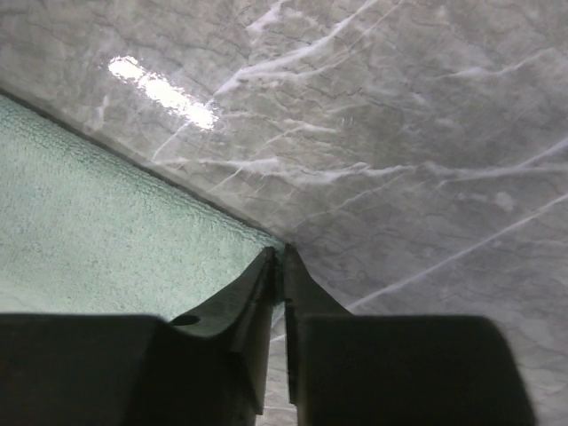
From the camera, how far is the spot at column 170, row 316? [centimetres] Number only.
17
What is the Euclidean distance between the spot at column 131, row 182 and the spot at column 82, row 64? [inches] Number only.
2
